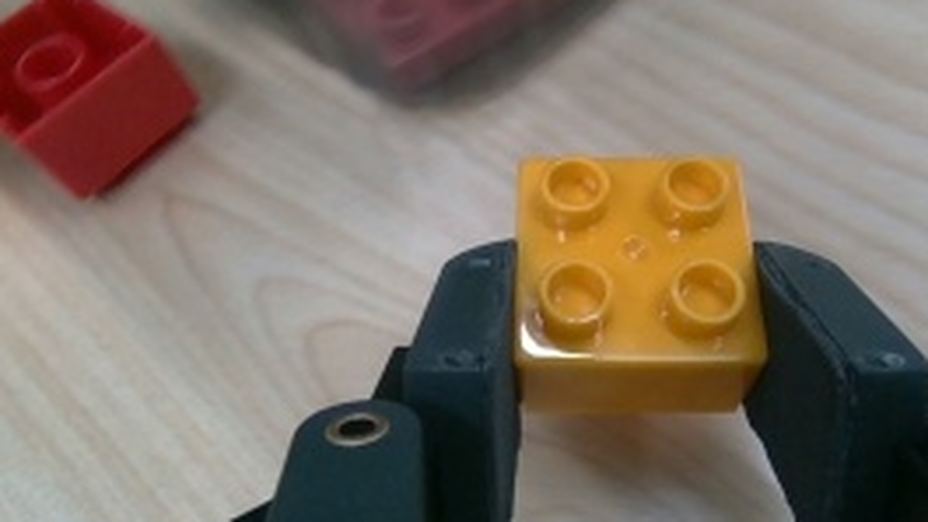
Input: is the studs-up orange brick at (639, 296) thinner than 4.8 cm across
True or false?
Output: True
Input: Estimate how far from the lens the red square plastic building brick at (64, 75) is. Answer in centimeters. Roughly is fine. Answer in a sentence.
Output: The depth of the red square plastic building brick at (64, 75) is 14 cm.
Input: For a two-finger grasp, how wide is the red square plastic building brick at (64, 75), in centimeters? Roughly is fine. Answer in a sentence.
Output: The physical width of the red square plastic building brick at (64, 75) comes out to 4 cm.
